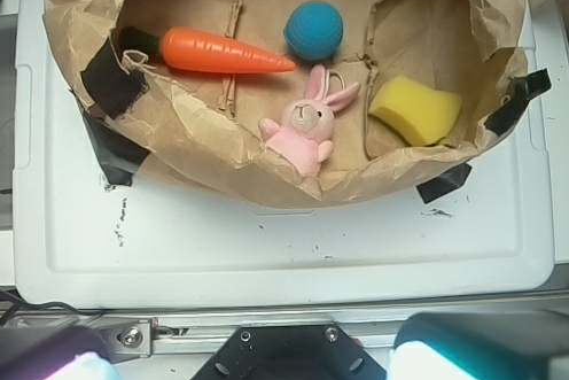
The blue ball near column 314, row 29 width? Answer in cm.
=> Approximately 4.0 cm.
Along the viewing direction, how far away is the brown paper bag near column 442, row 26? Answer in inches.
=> It's 10.7 in away.
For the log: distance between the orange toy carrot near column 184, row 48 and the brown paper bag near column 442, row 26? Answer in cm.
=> Just about 19.2 cm.
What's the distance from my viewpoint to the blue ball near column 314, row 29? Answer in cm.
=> Maybe 25.8 cm.
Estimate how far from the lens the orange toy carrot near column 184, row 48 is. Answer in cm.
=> About 26.1 cm from the camera.
